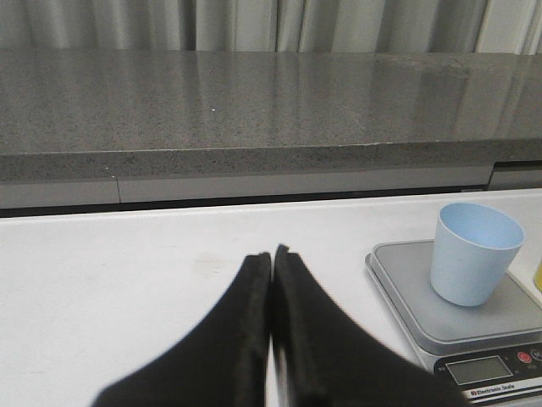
### What is the distance between the surface at (58, 393) and the surface at (280, 324), measured point to point? Measure in centimetres.
35.3

### The surface at (129, 381) or the surface at (30, 261): which one is nearer the camera?
surface at (129, 381)

### What's the distance to the surface at (8, 287) from the camera position? Measure in centimetres.
46.2

### camera to the surface at (388, 22) distance pls
Measure in centimetres.
119.0

### Which sits in front relative to the camera, the surface at (58, 393) or the surface at (280, 324)?
surface at (280, 324)

